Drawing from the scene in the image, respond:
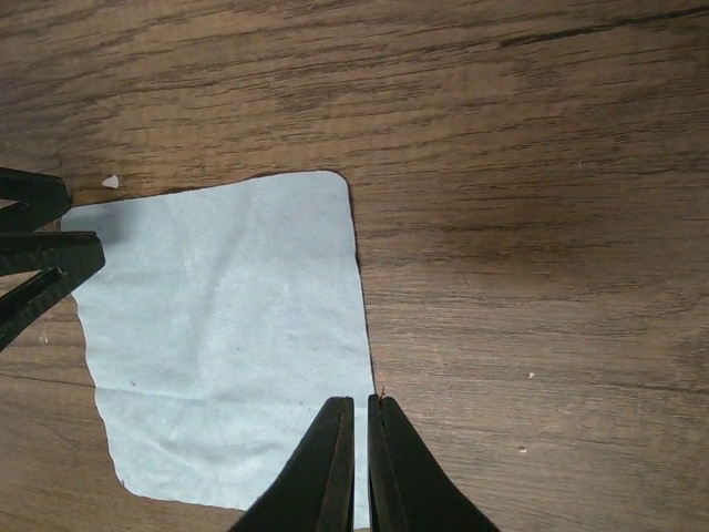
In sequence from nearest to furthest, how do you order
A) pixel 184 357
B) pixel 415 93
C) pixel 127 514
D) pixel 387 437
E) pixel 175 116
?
pixel 387 437
pixel 415 93
pixel 175 116
pixel 184 357
pixel 127 514

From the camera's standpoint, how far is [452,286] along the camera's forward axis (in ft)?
0.47

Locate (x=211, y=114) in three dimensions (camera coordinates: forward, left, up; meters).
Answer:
(0.155, 0.051, 0.055)

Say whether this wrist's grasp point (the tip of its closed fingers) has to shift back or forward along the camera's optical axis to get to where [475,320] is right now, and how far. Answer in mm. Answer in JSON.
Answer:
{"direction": "forward", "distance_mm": 47}

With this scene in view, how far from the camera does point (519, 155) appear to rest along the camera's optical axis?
5.05 inches

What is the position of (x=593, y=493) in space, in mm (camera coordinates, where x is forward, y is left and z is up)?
(141, -80, -75)

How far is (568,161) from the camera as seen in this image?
125 mm

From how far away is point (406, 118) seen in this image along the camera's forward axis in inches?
5.34

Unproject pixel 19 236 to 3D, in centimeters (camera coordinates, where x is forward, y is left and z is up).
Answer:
(13.9, 10.8, 0.9)

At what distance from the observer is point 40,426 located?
21.7 centimetres

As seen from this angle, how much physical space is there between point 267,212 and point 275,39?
5.8 centimetres

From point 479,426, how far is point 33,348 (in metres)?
0.21

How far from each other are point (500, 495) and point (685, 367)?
0.07 m

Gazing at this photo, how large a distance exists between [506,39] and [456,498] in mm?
121

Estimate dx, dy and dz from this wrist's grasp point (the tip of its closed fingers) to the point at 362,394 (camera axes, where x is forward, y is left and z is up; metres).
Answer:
(0.064, -0.002, -0.013)

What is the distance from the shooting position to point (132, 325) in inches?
7.30

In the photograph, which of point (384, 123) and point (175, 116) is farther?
point (175, 116)

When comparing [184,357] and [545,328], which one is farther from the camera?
[184,357]

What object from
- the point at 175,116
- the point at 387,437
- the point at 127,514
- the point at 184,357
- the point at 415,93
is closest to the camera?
the point at 387,437

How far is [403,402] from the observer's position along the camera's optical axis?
0.509 ft

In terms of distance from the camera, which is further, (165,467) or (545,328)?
(165,467)

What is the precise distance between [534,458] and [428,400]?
1.56 inches

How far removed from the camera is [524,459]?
0.15 meters

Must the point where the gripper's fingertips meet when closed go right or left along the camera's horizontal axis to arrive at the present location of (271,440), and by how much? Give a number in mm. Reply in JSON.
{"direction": "left", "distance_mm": 34}

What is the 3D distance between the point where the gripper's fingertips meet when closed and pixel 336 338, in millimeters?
63

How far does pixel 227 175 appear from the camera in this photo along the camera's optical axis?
0.520ft

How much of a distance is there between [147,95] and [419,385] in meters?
0.15
